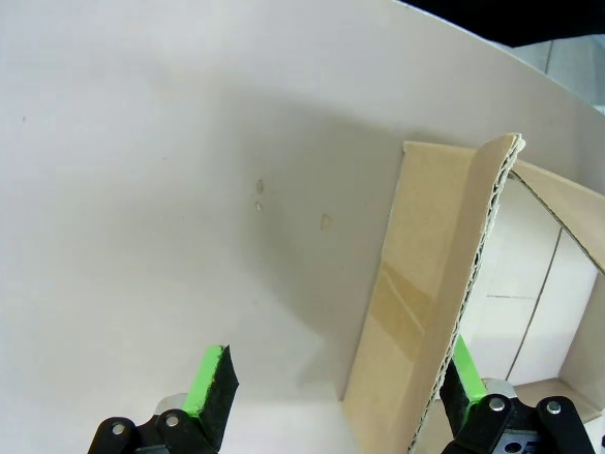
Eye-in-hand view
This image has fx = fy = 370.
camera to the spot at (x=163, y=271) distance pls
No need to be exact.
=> Estimated at 0.27 meters.
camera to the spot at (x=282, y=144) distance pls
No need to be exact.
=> Estimated at 0.27 meters.
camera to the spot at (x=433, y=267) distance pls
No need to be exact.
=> Estimated at 0.22 meters.
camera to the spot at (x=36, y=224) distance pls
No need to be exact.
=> Estimated at 0.24 meters.
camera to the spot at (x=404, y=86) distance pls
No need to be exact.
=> Estimated at 0.28 meters.
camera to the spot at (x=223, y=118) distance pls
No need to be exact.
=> Estimated at 0.26 meters.
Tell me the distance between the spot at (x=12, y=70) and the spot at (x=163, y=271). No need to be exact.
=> Best guess: 0.20 meters.
